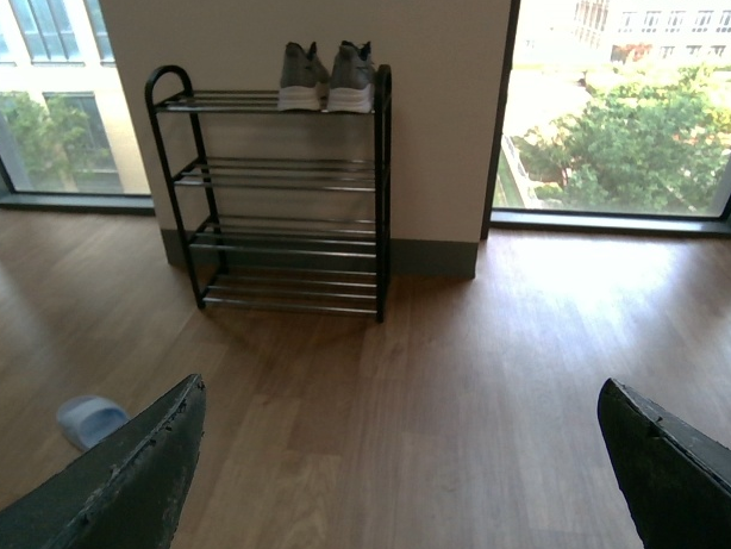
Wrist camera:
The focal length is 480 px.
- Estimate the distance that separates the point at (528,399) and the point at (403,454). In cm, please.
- 28.2 centimetres.
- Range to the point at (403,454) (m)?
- 0.829 metres.
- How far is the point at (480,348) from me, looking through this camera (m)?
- 1.063 metres.
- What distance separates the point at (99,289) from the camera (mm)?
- 1337 millimetres.
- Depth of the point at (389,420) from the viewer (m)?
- 0.896 metres.
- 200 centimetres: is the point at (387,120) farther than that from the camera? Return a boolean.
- False
